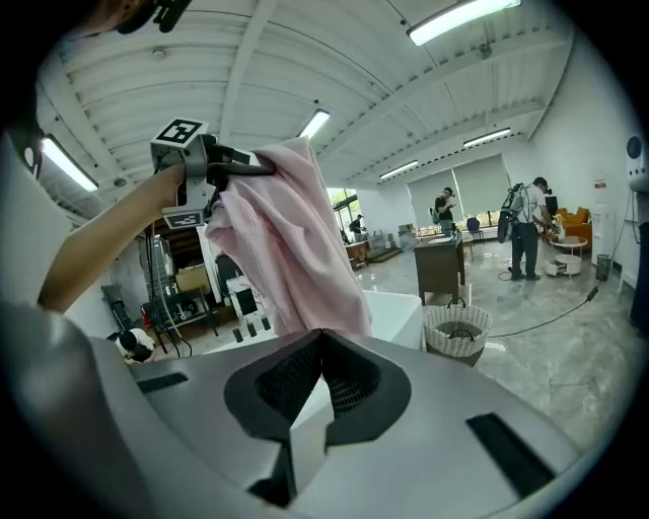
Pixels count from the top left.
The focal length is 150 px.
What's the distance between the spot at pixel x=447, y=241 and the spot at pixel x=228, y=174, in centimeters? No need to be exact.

199 centimeters

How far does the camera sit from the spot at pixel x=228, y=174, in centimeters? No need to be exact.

The spot at pixel x=228, y=174 sits about 19 centimeters away.

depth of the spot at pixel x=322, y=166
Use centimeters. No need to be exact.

It's roughly 352 centimeters from the lens.

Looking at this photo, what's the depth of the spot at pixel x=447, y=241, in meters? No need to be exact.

The camera is 1.46 meters from the spot at pixel x=447, y=241.

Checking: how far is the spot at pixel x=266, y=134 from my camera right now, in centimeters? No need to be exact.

Approximately 193 centimeters.

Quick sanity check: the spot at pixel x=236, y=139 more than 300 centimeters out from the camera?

no

